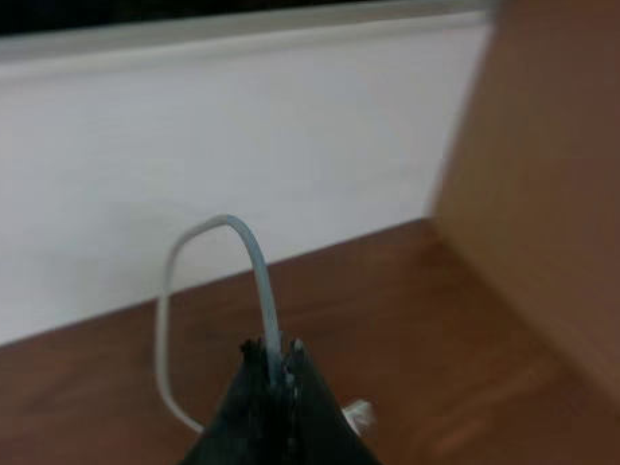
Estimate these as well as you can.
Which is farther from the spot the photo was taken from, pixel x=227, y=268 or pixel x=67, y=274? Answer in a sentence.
Between pixel x=227, y=268 and pixel x=67, y=274, the one lying at greater depth is pixel x=227, y=268.
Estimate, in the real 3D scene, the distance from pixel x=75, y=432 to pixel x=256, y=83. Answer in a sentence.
In the real scene, pixel x=75, y=432 and pixel x=256, y=83 are separated by 467 mm, point to point.
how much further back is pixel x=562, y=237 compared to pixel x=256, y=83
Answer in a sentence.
Relative to pixel x=256, y=83, pixel x=562, y=237 is further back by 152 mm.
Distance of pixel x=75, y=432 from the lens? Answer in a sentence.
Seen from the camera, pixel x=75, y=432 lies at a depth of 503 mm.
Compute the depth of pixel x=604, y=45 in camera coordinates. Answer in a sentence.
The photo places pixel x=604, y=45 at a depth of 521 mm.
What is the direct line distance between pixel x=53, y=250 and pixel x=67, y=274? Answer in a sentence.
The actual distance between pixel x=53, y=250 and pixel x=67, y=274 is close to 46 mm.
